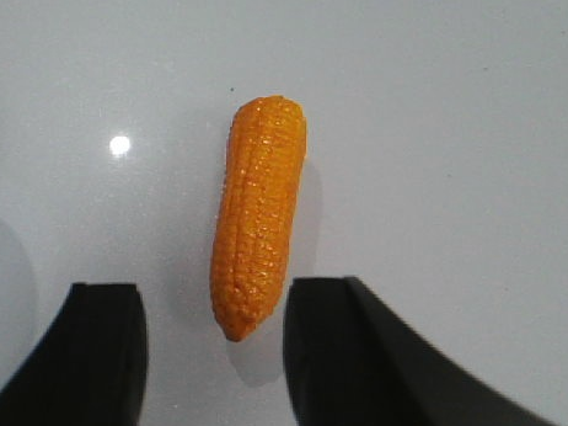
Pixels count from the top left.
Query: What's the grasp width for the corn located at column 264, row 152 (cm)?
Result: 3.7 centimetres
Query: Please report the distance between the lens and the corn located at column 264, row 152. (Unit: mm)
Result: 322 millimetres
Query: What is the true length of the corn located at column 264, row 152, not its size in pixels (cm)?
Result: 13.4 centimetres
